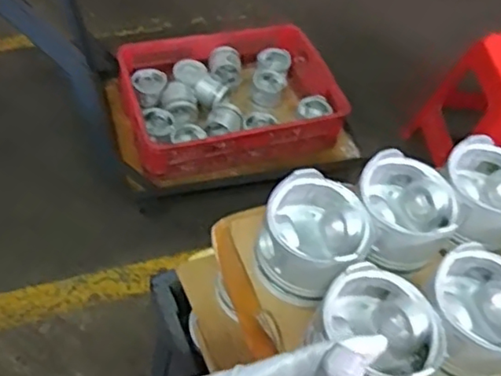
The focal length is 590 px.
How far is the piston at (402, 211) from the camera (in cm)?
61.9
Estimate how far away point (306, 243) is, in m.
0.548
